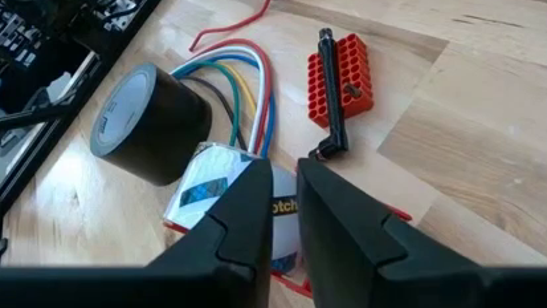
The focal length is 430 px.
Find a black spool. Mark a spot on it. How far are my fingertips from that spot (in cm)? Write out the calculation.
Where the fingertips would meet: pixel (288, 170), depth ≈ 10.9 cm
Black spool: pixel (152, 121), depth ≈ 38.4 cm
Forward = object depth - fingertip depth = 38.4 - 10.9 = 27.5 cm
Right of the fingertips ≈ -9.5 cm
Down from the fingertips ≈ 0.3 cm
Straight-line distance = √(forward² + right² + down²) = √(27.5² + (-9.5)² + 0.3²) = 29.1 cm
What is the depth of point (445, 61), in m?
0.272
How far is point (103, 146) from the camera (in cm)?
40.0
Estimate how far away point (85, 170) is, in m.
0.595
